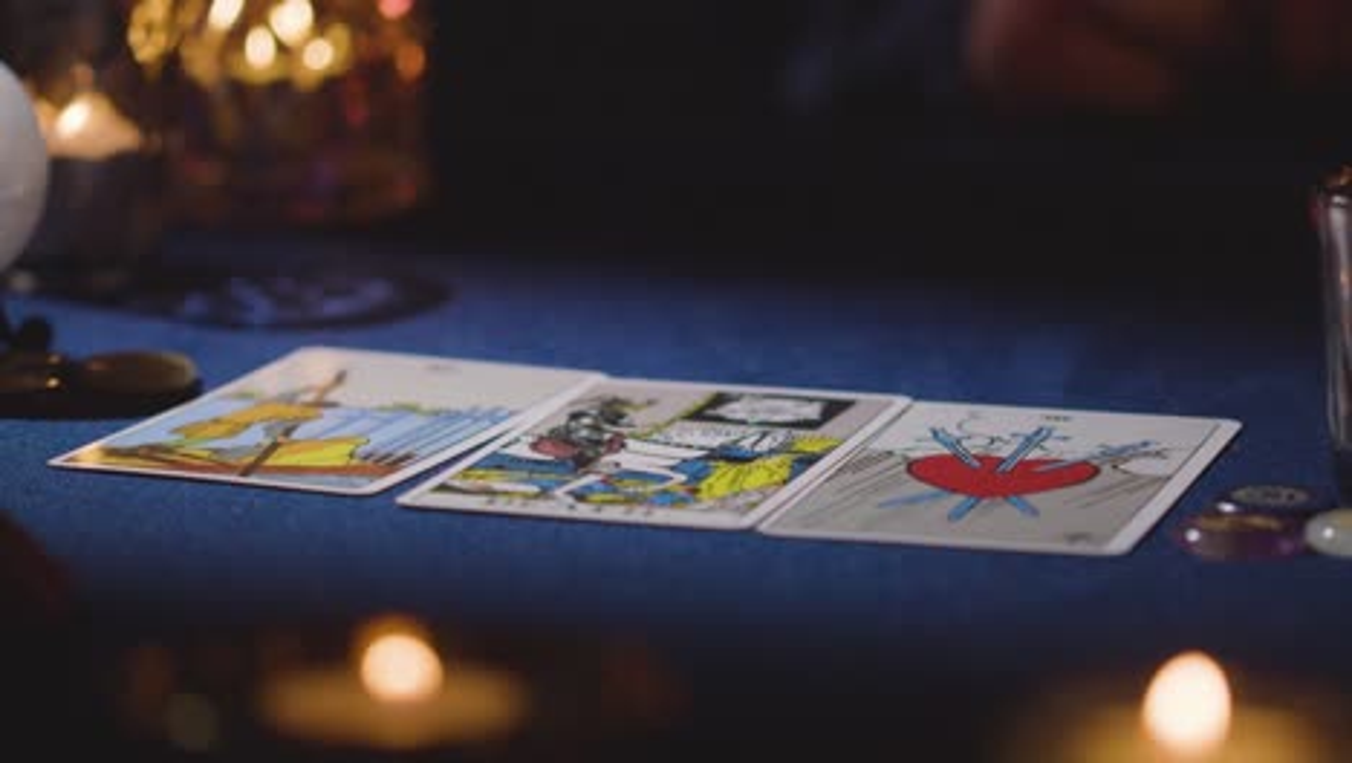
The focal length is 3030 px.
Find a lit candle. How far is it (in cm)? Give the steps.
Pixel: (394, 697)
Edges: (261, 697), (527, 697)
Apparent span = 527 − 261 = 266 px
Real span ≈ 4.5 cm
Depth = focal length × real span / apparent span = 3030 × 4.5 / 266 = 51.3 cm
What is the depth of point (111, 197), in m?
0.80
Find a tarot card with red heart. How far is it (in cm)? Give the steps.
Pixel: (1009, 478)
Edges: (761, 530), (1217, 455)
Apparent span = √((1217 − 761)² + (530 − 455)²) = 462 px
Real span ≈ 9.1 cm
Depth = focal length × real span / apparent span = 3030 × 9.1 / 462 = 59.7 cm
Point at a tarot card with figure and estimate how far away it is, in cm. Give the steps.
Pixel: (336, 423)
Edges: (53, 463), (596, 377)
Apparent span = √((596 − 53)² + (463 − 377)²) = 550 px
Real span ≈ 11.9 cm
Depth = focal length × real span / apparent span = 3030 × 11.9 / 550 = 65.6 cm
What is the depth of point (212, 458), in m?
0.63
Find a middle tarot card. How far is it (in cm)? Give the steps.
Pixel: (665, 455)
Edges: (400, 501), (908, 403)
Apparent span = √((908 − 400)² + (501 − 403)²) = 517 px
Real span ≈ 10.6 cm
Depth = focal length × real span / apparent span = 3030 × 10.6 / 517 = 62.1 cm
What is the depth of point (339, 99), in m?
0.86
